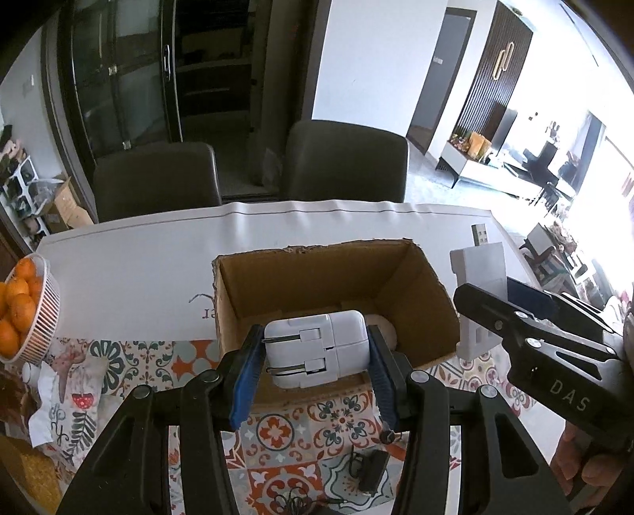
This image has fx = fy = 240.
(1) depth check: the open cardboard box located at (309, 277) vs the white power adapter located at (315, 349), which is farther
Solution: The open cardboard box.
(2) Give the true size of the white power adapter located at (315, 349) along its longest axis. Use meters. A rough figure will do.
Solution: 0.04 meters.
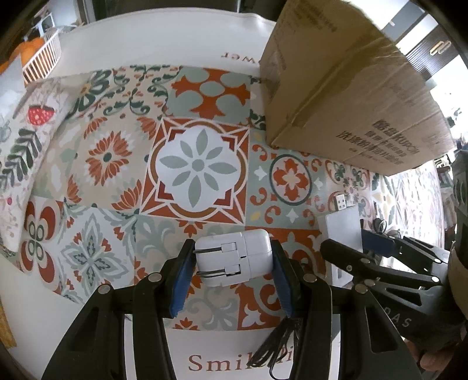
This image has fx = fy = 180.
(3) depth check: the tiled counter located at (196, 167) vs the white charger located at (234, 260), which is farther
Solution: The tiled counter.
(4) Give the true size of the white charger located at (234, 260) along its longest axis. Use meters. A rough figure will do.
Solution: 0.04 meters.
